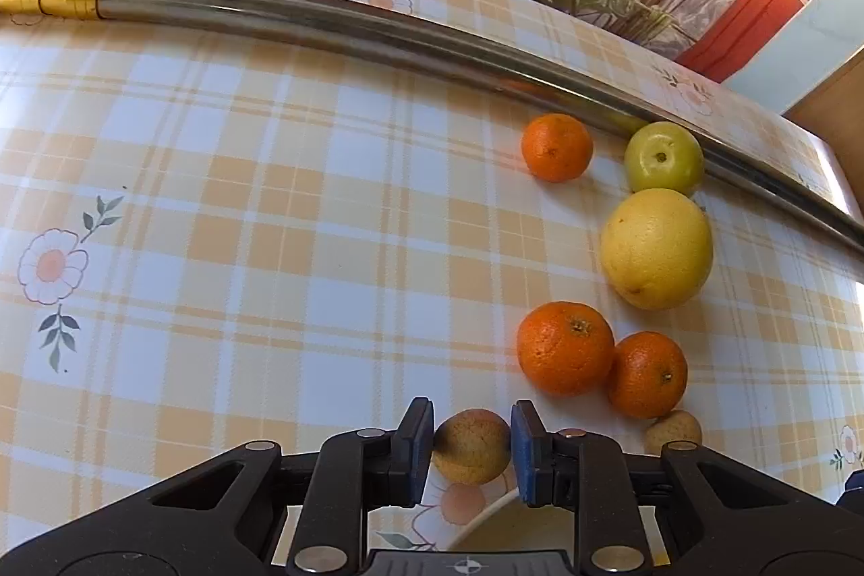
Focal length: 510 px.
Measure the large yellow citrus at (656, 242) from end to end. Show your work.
Physical size ≈ 5.5 cm
Edges: (656, 188), (656, 309)
Size in pixels = 309 - 188 = 121 px
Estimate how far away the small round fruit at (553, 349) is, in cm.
19.8
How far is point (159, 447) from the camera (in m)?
0.138
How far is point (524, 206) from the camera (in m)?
0.241
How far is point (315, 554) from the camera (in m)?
0.061
